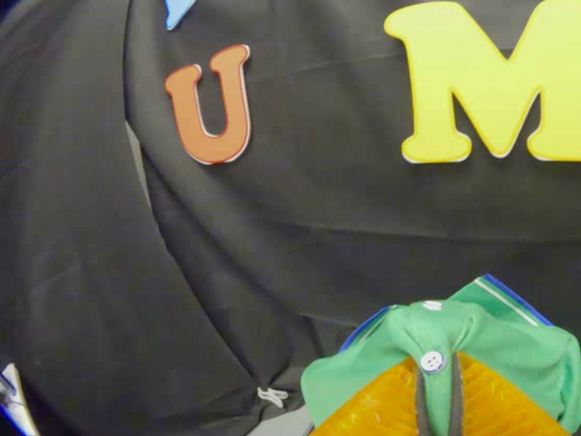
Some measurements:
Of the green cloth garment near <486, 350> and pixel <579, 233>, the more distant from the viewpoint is pixel <579, 233>.
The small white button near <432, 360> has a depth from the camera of 4.4 inches.
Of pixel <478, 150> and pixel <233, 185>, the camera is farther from pixel <233, 185>.
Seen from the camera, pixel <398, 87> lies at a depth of 19.8 inches.
